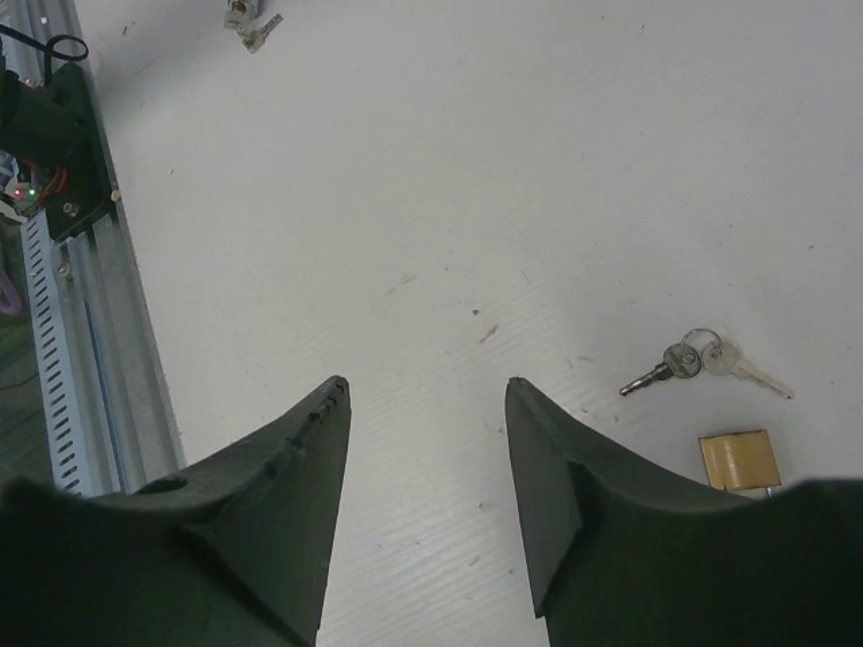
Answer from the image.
Right now, the key near (x=726, y=360) is 189 mm from the gripper tips.
